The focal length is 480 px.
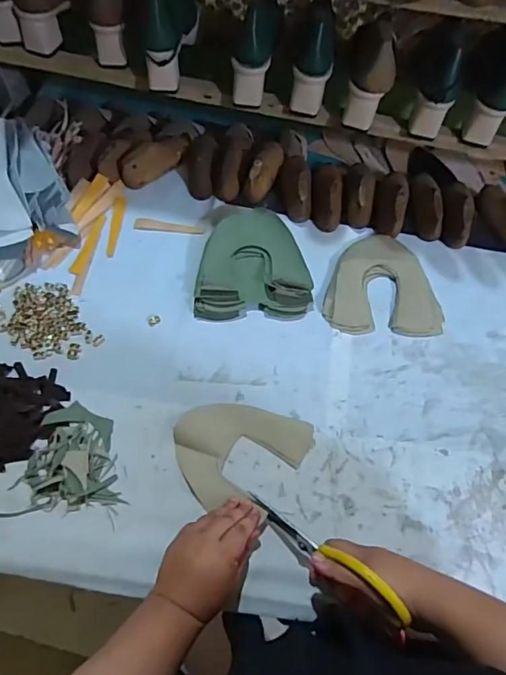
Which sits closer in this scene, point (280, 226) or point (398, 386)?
point (398, 386)

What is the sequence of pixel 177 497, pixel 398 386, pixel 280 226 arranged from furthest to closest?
1. pixel 280 226
2. pixel 398 386
3. pixel 177 497

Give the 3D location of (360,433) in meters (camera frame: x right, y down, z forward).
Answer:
(0.144, 0.127, 0.632)

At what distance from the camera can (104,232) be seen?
770 millimetres

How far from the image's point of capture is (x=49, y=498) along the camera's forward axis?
574mm

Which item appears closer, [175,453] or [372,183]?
[175,453]

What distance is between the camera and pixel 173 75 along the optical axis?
731 mm

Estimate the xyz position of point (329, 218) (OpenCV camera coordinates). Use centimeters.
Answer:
(12.4, -19.3, 77.3)

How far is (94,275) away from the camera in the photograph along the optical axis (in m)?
0.729

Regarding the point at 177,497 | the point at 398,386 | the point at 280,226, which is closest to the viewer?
the point at 177,497

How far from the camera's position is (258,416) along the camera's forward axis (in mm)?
629

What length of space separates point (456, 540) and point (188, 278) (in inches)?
20.00

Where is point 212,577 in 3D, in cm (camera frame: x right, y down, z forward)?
(-4.2, 24.7, 49.0)

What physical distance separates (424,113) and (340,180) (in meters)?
0.153

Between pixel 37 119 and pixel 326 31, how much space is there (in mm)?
605

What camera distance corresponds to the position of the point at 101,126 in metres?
0.965

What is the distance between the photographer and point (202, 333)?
2.270ft

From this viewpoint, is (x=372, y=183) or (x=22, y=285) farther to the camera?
(x=372, y=183)

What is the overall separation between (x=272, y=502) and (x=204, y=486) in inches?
3.39

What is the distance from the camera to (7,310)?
69.0cm

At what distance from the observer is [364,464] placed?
0.613 meters

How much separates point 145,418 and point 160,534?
14.7 centimetres

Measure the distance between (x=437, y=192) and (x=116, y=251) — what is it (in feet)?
1.714
